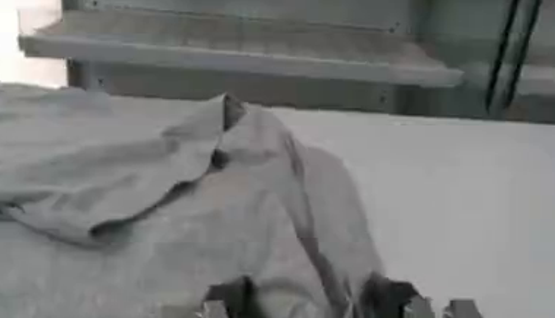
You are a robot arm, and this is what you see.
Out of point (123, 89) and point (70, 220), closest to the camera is point (70, 220).
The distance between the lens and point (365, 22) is 136 cm.
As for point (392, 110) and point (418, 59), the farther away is point (392, 110).
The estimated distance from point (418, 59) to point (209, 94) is 58 cm.
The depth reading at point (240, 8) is 133 cm.
